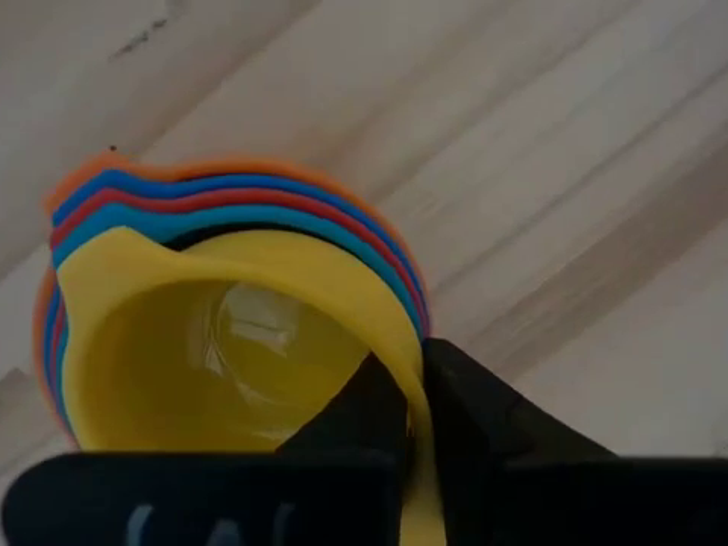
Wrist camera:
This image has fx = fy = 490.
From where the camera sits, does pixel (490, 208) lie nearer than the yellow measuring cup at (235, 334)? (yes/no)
No.
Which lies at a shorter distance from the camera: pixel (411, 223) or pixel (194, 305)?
Pixel (194, 305).
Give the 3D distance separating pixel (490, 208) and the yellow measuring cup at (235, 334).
9.1 centimetres.
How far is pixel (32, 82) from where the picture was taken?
13.2 centimetres.
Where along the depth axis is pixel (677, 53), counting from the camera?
15.6 centimetres.
